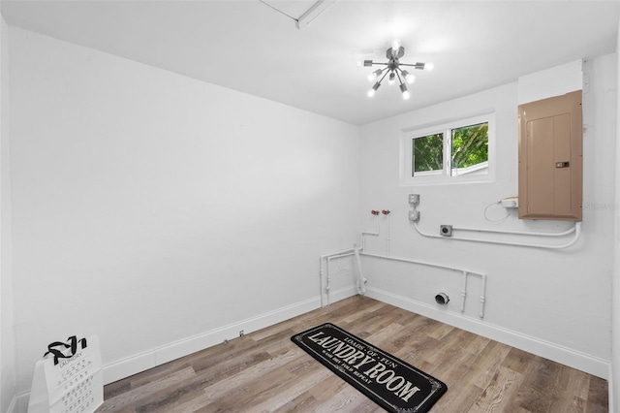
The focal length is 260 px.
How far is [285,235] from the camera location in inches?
118

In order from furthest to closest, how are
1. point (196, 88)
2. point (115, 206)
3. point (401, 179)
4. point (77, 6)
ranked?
point (401, 179) > point (196, 88) > point (115, 206) > point (77, 6)

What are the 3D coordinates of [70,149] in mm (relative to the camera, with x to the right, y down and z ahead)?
(-1680, -397, 1807)

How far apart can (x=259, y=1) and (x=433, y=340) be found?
3073mm

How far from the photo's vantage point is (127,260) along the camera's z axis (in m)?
2.02

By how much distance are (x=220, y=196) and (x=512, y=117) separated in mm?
2888

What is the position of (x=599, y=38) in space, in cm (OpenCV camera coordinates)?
(199, -116, 178)

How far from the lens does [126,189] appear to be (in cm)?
202

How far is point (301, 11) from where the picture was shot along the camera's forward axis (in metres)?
1.53

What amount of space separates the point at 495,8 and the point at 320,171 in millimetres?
2198

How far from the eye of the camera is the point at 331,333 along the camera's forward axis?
8.77 feet

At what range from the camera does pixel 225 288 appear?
8.31ft

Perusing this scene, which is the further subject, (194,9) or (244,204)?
(244,204)

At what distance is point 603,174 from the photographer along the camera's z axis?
198 centimetres

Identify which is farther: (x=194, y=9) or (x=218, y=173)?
(x=218, y=173)

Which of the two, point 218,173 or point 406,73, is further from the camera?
point 218,173

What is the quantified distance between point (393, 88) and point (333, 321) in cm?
258

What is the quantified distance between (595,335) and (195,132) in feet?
12.2

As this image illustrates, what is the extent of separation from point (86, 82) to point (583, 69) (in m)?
3.82

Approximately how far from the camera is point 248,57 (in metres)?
2.03

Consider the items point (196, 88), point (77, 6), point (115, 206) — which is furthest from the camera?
point (196, 88)

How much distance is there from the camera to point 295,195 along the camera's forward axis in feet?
10.1

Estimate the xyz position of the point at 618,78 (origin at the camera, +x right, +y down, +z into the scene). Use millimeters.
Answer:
(1903, -792, 1590)
